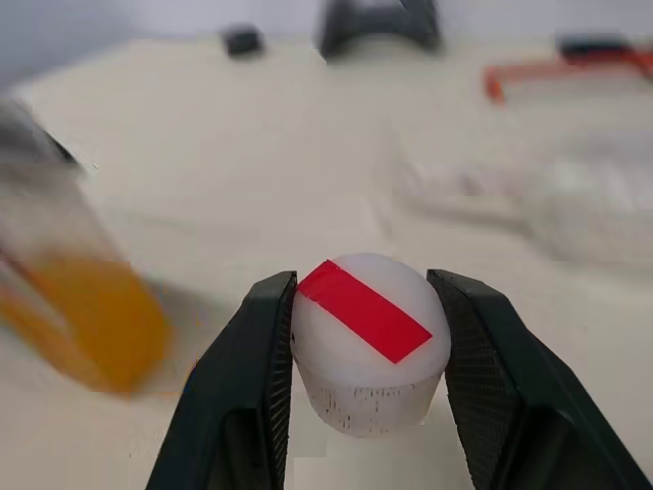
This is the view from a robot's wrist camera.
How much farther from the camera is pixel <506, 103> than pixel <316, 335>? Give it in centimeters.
32.3

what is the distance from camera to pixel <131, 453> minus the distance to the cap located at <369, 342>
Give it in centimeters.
9.9

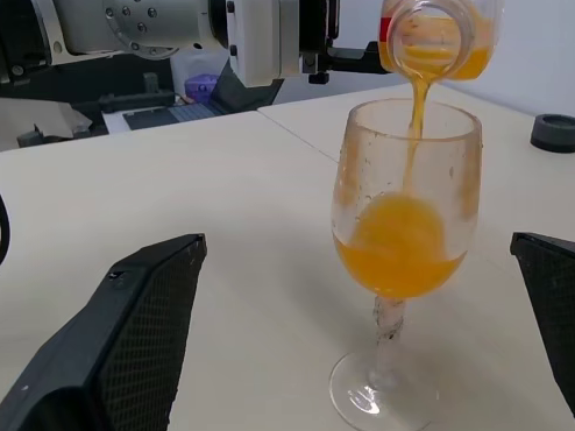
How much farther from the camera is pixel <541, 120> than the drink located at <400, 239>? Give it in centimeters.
39.4

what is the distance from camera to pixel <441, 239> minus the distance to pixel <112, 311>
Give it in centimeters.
12.9

